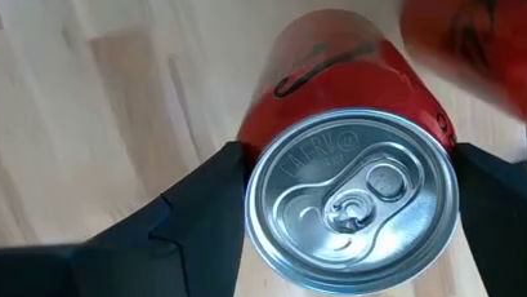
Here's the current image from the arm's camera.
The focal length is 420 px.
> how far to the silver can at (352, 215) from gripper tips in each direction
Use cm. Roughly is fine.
Left: 0cm / down: 1cm / back: 1cm.
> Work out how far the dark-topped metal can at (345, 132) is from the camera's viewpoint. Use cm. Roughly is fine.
Around 10cm.
